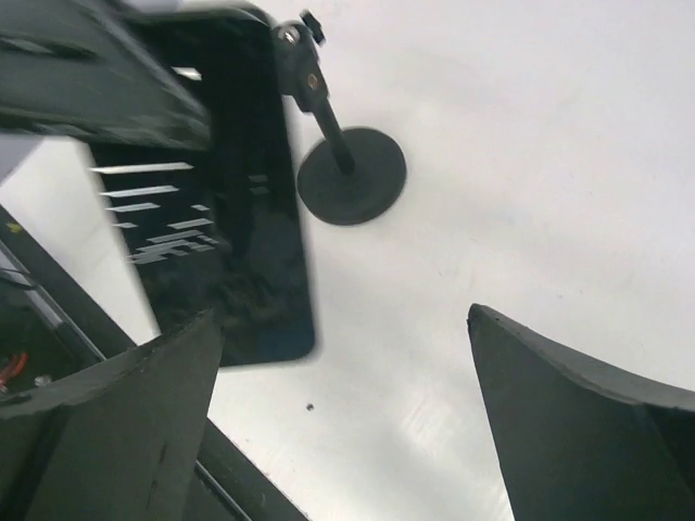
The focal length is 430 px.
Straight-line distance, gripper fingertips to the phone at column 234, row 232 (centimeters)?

Approximately 5.1 centimeters.

